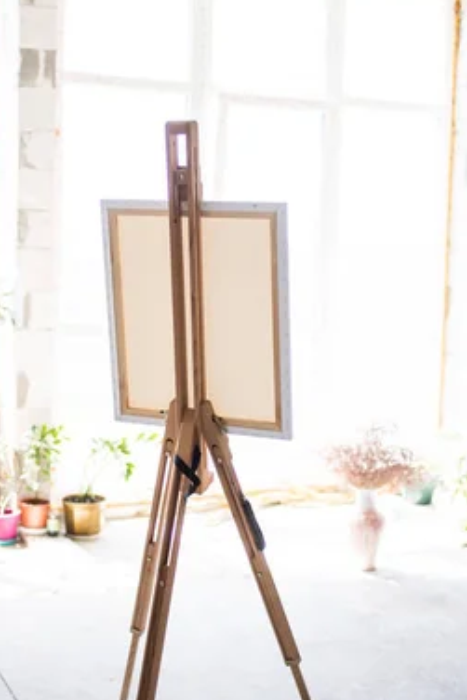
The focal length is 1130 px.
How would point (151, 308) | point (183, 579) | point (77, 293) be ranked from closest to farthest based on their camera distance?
point (151, 308), point (183, 579), point (77, 293)

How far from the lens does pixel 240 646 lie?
13.9 feet

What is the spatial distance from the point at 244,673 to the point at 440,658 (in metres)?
0.75

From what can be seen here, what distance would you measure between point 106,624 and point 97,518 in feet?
4.42

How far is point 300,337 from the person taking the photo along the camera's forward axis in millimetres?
6790

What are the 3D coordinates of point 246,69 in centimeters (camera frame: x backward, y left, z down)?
(-648, -7, -161)

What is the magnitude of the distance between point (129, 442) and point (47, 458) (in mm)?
521

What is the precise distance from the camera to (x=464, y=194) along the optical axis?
6846 millimetres

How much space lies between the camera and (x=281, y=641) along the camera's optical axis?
3156 mm

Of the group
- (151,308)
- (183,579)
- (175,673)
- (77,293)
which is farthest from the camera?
(77,293)

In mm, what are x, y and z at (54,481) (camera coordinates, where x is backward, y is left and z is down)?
(-5988, 950, 697)

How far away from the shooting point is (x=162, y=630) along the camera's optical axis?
114 inches

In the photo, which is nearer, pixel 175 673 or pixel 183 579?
pixel 175 673

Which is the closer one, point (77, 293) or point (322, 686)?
point (322, 686)

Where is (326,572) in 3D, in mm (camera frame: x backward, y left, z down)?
(-5203, -423, 1014)

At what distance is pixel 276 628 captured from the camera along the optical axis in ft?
10.3

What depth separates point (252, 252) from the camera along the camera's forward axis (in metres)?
3.10

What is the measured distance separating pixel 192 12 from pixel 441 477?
2.98m

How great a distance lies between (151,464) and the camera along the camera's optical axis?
638 cm

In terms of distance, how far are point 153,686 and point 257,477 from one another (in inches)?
151

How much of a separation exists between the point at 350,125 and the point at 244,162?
29.1 inches

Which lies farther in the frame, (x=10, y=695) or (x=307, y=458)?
(x=307, y=458)

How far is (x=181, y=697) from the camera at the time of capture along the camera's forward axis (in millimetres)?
3758
